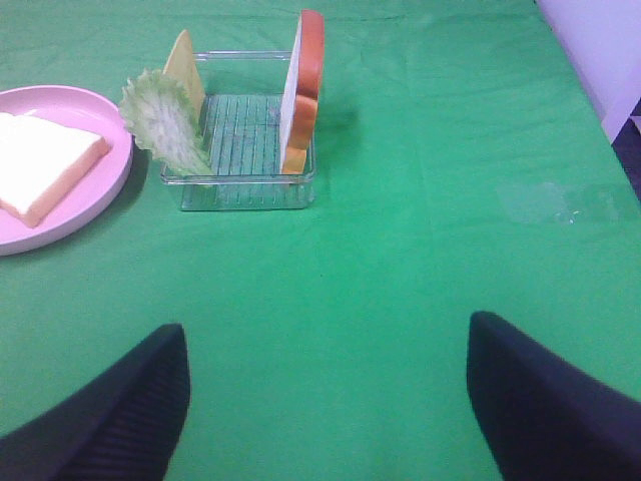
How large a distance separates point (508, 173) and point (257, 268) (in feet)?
0.854

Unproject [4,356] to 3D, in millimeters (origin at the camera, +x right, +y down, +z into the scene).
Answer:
(-226, 96, 362)

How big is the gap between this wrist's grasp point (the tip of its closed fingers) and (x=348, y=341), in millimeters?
261

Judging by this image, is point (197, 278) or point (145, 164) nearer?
point (197, 278)

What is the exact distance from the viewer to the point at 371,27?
653 mm

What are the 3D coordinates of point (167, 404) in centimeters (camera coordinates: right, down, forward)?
(-3.1, 3.7, 10.4)

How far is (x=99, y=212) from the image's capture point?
43.9 centimetres

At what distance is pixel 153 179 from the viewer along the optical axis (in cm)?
47.5

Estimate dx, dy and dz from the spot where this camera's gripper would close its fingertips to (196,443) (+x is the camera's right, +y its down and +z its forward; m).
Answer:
(-0.080, 0.112, 0.207)

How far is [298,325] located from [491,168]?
25.2 cm

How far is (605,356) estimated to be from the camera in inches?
14.64

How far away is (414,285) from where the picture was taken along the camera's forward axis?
0.406 metres

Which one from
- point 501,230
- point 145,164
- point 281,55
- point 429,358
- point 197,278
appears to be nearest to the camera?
point 429,358

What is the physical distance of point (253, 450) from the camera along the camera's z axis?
0.325 meters

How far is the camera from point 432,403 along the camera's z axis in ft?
1.137

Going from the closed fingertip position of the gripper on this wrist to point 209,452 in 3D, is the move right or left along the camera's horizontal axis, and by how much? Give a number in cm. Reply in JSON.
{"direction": "left", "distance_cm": 7.1}

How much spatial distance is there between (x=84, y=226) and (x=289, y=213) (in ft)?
0.583

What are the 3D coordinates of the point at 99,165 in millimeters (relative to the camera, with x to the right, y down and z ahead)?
(-211, -54, 482)

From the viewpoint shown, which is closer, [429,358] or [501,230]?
[429,358]

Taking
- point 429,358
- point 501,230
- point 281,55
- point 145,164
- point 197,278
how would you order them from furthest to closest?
1. point 281,55
2. point 145,164
3. point 501,230
4. point 197,278
5. point 429,358

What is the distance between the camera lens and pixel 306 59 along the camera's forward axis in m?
0.390

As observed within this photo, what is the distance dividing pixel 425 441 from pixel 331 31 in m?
0.504

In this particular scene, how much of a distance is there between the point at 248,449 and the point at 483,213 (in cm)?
28.0

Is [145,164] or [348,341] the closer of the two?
[348,341]

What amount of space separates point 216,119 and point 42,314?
0.831 feet

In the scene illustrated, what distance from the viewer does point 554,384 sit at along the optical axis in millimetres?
85

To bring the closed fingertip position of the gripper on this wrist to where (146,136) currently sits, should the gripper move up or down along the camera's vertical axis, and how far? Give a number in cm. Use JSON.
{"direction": "up", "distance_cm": 10.0}
